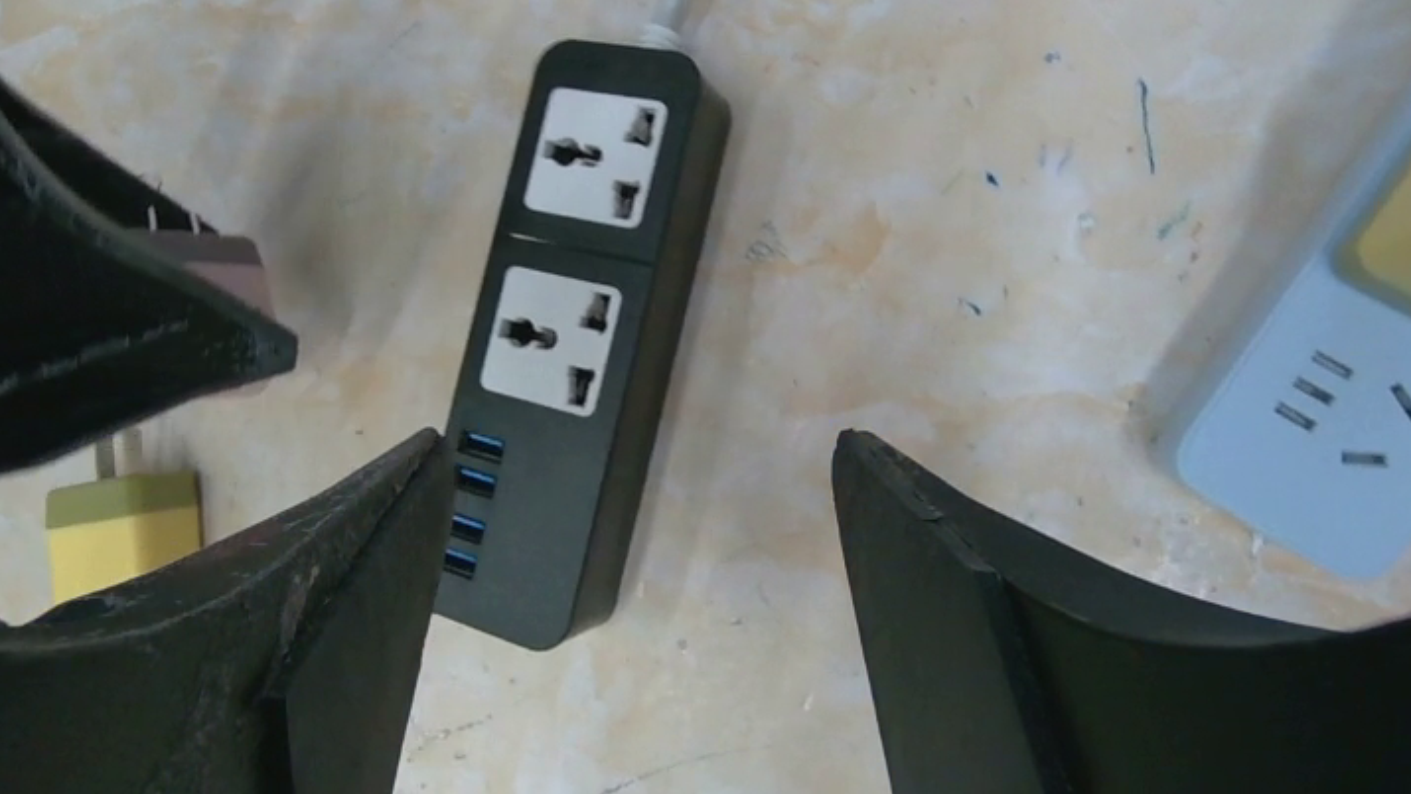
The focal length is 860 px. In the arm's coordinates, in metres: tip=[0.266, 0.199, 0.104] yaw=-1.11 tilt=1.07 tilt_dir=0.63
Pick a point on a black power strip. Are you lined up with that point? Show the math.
Black power strip: pixel (604, 214)
Going straight down, the gripper lands at: (754, 459)
Offset right in the picture: about -0.032 m
Offset up in the picture: about 0.062 m
Picture right, in the arm's axes = (cos(yaw), sin(yaw)) = (cos(-1.11), sin(-1.11)) = (0.445, -0.896)
Picture up, in the arm's axes = (-sin(yaw), cos(yaw)) = (0.896, 0.445)
Move = offset right * picture right + offset up * picture up = -0.032 * (0.445, -0.896) + 0.062 * (0.896, 0.445) = (0.041, 0.056) m
New position = tip + move = (0.266, 0.199) + (0.041, 0.056) = (0.307, 0.255) m
Length of the move = sqrt(0.041^2 + 0.056^2) = 0.069 m
Lined up (within 0.02 m)? 0.069 >= 0.02, so no
